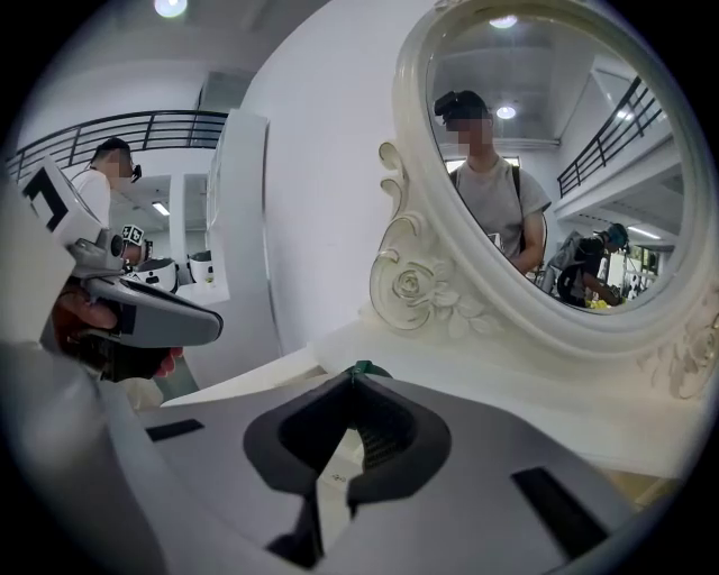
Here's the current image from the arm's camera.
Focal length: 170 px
Of the two, the spot at (210, 282) and the spot at (424, 286), which one is farther back? Answer in a sentence.
Between the spot at (210, 282) and the spot at (424, 286), the more distant from the lens is the spot at (210, 282).
Identify whichever of the spot at (312, 272) and the spot at (402, 167) lies farther from the camera. Answer in a sentence.
Of the spot at (312, 272) and the spot at (402, 167), the one sitting further away is the spot at (312, 272).
Work out how far the spot at (409, 300) is from the camera's viewpoint. Answer in a sentence.
The estimated depth of the spot at (409, 300) from the camera is 0.242 meters.
which one closer to camera, the spot at (278, 357) or the spot at (209, 316)? Answer in a sentence.
Depth-wise, of the spot at (278, 357) and the spot at (209, 316), the nearer is the spot at (209, 316).
Between the spot at (402, 167) and the spot at (312, 272), what's the distance? Answer in a sentence.
A string stretched from the spot at (402, 167) to the spot at (312, 272) would measure 0.456 meters.
